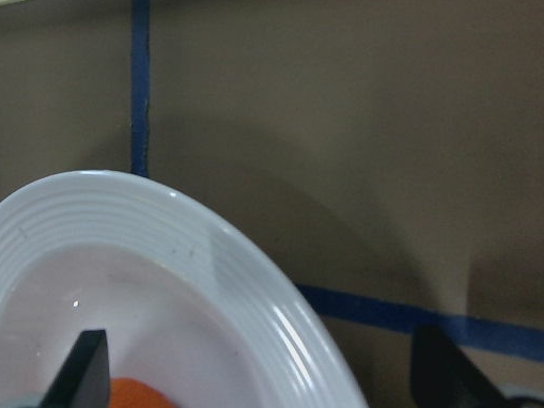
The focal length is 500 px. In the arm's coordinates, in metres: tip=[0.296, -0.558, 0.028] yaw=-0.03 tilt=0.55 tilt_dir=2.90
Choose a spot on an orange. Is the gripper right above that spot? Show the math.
Orange: pixel (133, 398)
Where the gripper would land: (258, 335)
Error right in the image: about -0.057 m
Error up in the image: about -0.035 m
Image right, in the arm's axes = (cos(yaw), sin(yaw)) = (cos(-0.03), sin(-0.03)) = (1.000, -0.030)
Image up, in the arm's axes = (-sin(yaw), cos(yaw)) = (0.030, 1.000)
Move = error right * image right + error up * image up = -0.057 * (1.000, -0.030) + (-0.035) * (0.030, 1.000) = (-0.058, -0.033) m
Goal = tip + move = (0.296, -0.558) + (-0.058, -0.033) = (0.238, -0.591) m
Length of the move = sqrt((-0.058)^2 + (-0.033)^2) = 0.067 m
Lined up (within 0.02 m)? 0.067 >= 0.02, so no
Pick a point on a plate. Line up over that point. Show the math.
Plate: pixel (111, 250)
Where the gripper would land: (258, 335)
Error right in the image: about -0.067 m
Error up in the image: about 0.022 m
Image right, in the arm's axes = (cos(yaw), sin(yaw)) = (cos(-0.03), sin(-0.03)) = (1.000, -0.030)
Image up, in the arm's axes = (-sin(yaw), cos(yaw)) = (0.030, 1.000)
Move = error right * image right + error up * image up = -0.067 * (1.000, -0.030) + 0.022 * (0.030, 1.000) = (-0.066, 0.024) m
Goal = tip + move = (0.296, -0.558) + (-0.066, 0.024) = (0.230, -0.534) m
Length of the move = sqrt((-0.066)^2 + 0.024^2) = 0.070 m
Lined up before moving (within 0.02 m)? 0.070 >= 0.02, so no
